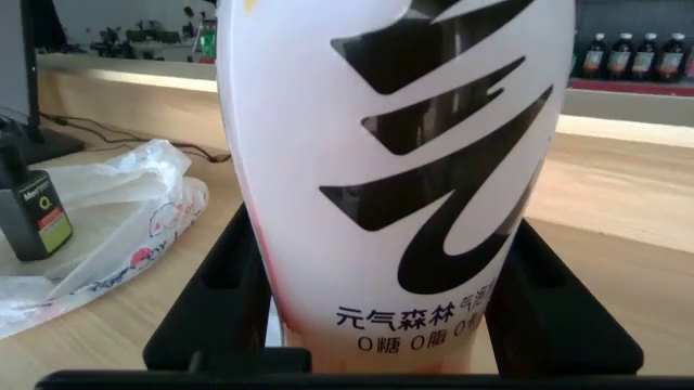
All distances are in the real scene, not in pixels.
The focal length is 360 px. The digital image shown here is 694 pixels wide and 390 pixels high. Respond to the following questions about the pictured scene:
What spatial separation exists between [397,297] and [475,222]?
22mm

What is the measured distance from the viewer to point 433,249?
0.068 metres

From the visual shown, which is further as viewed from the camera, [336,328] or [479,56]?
[336,328]

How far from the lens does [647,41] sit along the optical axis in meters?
1.364

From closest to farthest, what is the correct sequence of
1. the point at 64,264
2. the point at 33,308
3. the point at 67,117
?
the point at 33,308, the point at 64,264, the point at 67,117

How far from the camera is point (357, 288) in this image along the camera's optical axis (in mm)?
71

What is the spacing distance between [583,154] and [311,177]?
0.448 metres

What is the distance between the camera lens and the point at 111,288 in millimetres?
359

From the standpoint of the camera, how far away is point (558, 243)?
1.483ft

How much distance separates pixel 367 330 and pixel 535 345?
0.115 ft

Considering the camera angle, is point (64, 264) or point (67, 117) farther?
point (67, 117)

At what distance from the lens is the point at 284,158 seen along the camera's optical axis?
61 mm

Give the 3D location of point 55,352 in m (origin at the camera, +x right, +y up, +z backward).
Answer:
(-0.243, -0.134, -0.292)

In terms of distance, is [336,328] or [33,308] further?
[33,308]

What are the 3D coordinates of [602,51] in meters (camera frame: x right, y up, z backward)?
(1.083, 0.601, -1.486)

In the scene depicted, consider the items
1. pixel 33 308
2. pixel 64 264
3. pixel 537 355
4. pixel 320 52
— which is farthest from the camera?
pixel 64 264

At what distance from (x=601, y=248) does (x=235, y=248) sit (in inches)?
19.29

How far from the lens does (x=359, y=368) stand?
0.276ft

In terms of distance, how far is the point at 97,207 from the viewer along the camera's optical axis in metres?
0.514

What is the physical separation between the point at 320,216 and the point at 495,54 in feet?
0.126

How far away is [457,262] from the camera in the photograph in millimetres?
71

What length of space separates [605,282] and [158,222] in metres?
0.537

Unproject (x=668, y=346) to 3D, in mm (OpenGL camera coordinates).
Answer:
(300, -143, -328)
